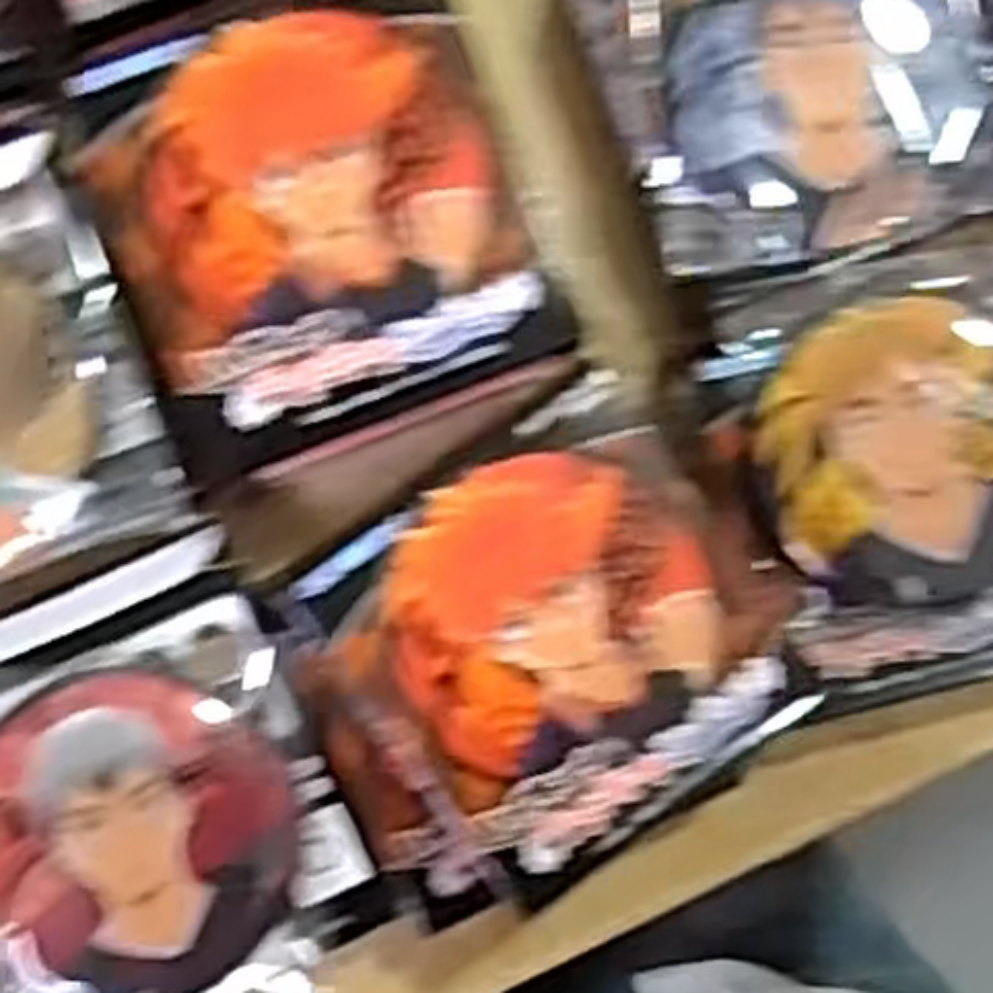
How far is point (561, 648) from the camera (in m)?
0.238
